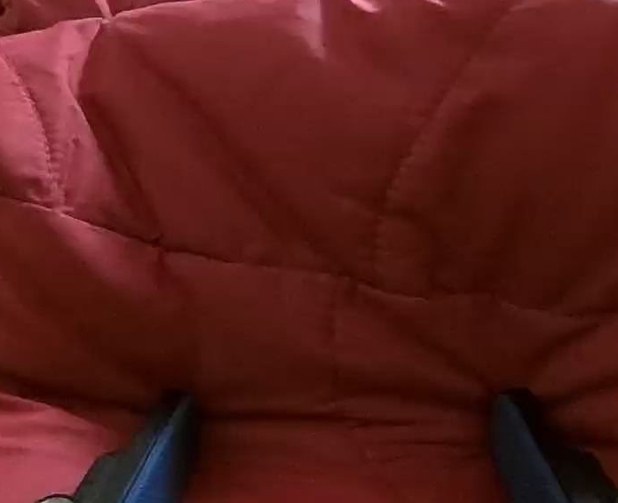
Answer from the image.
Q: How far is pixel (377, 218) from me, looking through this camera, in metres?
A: Approximately 0.098 m
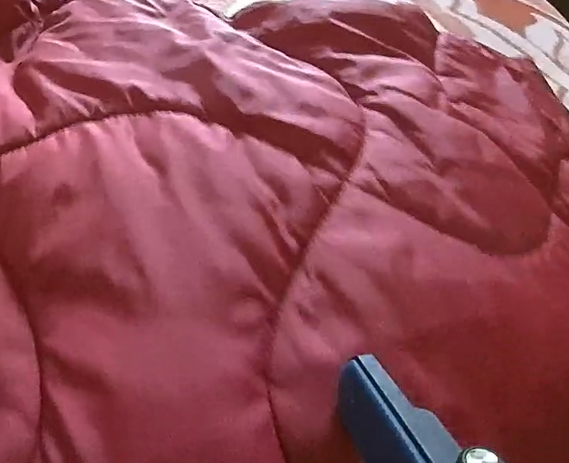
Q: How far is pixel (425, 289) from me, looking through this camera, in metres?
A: Approximately 0.149 m
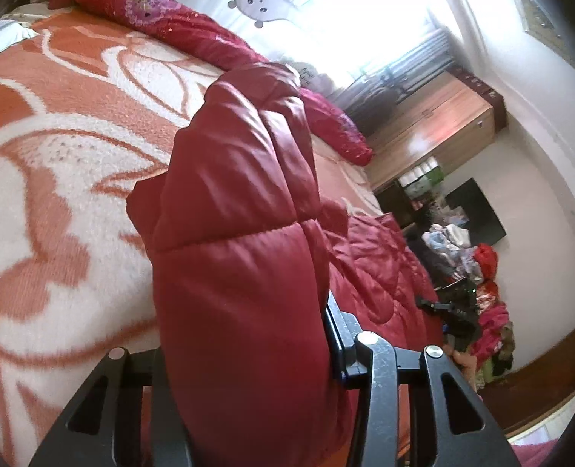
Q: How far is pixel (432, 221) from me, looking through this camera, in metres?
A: Approximately 1.725 m
